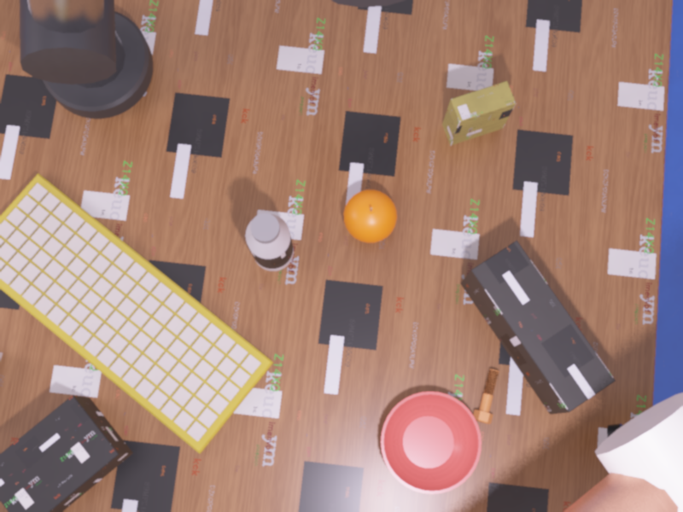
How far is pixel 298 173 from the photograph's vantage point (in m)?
1.112

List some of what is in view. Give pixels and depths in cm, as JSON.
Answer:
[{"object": "keyboard", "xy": [125, 315], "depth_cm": 106.5}, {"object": "bolt", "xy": [487, 398], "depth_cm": 104.7}]

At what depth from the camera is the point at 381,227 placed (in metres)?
1.049

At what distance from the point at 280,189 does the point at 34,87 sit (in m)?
0.327

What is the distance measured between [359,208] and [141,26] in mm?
367

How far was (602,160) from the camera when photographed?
3.660 feet

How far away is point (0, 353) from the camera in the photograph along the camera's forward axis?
1063 millimetres

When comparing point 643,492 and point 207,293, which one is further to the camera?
point 207,293

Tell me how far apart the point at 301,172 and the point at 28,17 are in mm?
347

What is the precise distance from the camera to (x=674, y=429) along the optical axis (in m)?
0.713

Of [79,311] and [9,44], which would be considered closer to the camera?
[79,311]

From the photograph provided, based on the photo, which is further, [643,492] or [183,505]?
[183,505]

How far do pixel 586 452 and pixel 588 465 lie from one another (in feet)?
0.046

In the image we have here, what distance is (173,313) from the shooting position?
106.6 centimetres

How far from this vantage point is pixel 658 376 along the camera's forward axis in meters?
1.714

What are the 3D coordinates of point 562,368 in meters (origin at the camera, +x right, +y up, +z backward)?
(0.232, -0.118, -0.976)

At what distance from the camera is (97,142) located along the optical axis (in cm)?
111.9

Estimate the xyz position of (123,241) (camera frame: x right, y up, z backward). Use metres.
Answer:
(-0.254, 0.016, -1.083)
